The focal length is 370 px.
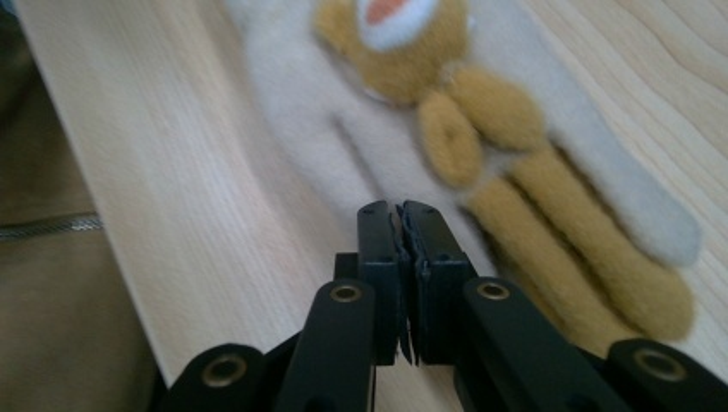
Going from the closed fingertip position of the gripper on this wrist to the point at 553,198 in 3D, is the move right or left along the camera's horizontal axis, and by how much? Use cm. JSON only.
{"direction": "right", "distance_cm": 3.7}

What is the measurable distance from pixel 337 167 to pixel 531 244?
52 mm

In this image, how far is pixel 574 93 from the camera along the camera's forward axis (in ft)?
0.313

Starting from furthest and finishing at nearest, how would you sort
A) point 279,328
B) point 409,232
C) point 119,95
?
1. point 119,95
2. point 279,328
3. point 409,232

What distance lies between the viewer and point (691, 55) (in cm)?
14.6

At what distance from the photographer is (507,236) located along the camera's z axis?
91mm

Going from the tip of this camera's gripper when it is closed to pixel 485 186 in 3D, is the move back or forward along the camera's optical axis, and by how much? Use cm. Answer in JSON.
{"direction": "back", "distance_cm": 2.1}

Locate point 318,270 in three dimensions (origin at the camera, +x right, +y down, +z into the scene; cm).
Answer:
(-1.6, 2.4, 13.7)

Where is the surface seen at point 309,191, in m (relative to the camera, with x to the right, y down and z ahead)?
(-0.021, -0.005, 0.144)

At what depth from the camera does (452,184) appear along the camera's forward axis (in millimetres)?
91

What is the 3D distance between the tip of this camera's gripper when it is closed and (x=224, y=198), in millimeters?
73

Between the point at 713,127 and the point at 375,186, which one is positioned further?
the point at 713,127

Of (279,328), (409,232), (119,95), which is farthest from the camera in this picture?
(119,95)

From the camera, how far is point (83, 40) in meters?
0.170

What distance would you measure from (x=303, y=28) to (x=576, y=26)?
4.72 inches

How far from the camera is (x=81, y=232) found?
150mm

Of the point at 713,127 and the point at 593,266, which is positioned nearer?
the point at 593,266

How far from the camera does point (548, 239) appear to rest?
0.091 meters

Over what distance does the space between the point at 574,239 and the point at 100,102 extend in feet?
0.617

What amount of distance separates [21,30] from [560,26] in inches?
9.71

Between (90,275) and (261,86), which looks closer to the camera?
(261,86)

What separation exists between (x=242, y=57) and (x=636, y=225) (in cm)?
15.4

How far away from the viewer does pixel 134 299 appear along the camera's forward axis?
0.459ft

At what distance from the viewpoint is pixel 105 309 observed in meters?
0.148

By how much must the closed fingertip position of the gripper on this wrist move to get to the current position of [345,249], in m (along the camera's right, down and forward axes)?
(-0.015, 0.010, 0.025)

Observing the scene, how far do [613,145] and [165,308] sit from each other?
0.502 feet

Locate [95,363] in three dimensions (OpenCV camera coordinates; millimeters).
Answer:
(-108, 63, 149)
